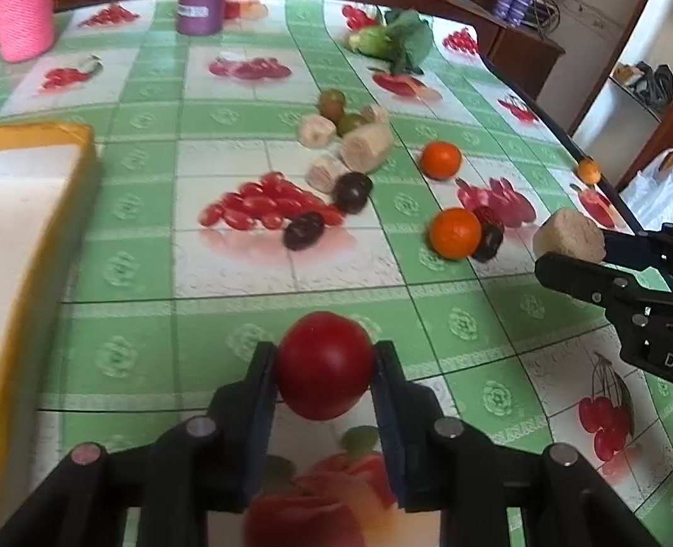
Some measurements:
The surface at [349, 105] lies at roughly 353 mm from the camera.
From where the picture was taken, the surface at [346, 236] is about 246 mm away.
The distance from the camera to the surface at [265, 373] is 98 mm.
The camera depth at the surface at [242, 400] is 85 mm.
